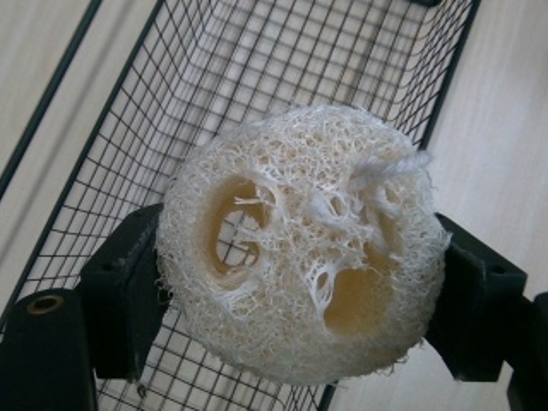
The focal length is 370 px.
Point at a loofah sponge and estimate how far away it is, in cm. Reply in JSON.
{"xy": [303, 238], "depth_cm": 6.4}
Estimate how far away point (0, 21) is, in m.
0.265
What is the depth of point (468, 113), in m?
0.253
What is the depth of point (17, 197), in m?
0.251
